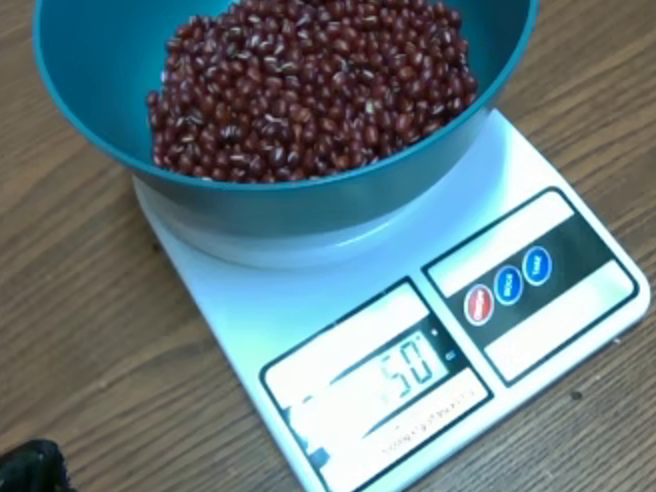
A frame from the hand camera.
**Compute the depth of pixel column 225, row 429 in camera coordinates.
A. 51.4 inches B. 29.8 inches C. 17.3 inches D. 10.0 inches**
D

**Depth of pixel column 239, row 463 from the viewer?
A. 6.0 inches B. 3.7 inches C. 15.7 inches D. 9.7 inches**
D

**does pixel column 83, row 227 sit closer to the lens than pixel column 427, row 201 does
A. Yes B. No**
B

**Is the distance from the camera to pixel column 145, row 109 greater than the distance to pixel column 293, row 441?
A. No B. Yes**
B

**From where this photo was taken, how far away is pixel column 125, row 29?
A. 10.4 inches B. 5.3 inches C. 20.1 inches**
A

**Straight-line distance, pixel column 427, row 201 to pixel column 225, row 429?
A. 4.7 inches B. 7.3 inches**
A

